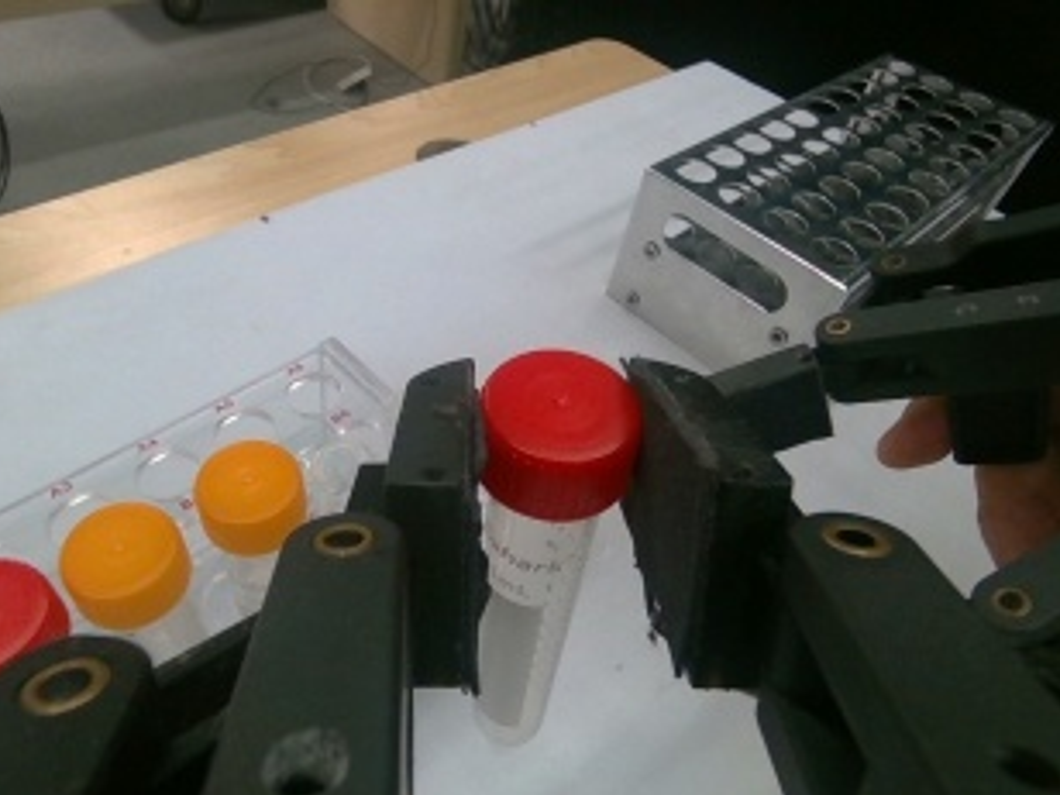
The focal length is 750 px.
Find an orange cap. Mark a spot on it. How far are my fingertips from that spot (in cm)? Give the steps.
Where the fingertips would meet: at (540, 426), depth: about 11.2 cm
Orange cap: at (122, 555), depth: about 13.1 cm
Forward = object depth - fingertip depth = 13.1 - 11.2 = 1.9 cm
Right of the fingertips: about -7.2 cm
Down from the fingertips: about 2.3 cm
Straight-line distance = sqrt(forward^2 + right^2 + down^2) = sqrt(1.9^2 + (-7.2)^2 + 2.3^2) = 7.8 cm
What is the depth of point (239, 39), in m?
2.067
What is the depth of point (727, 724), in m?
0.246
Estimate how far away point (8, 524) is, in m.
0.188
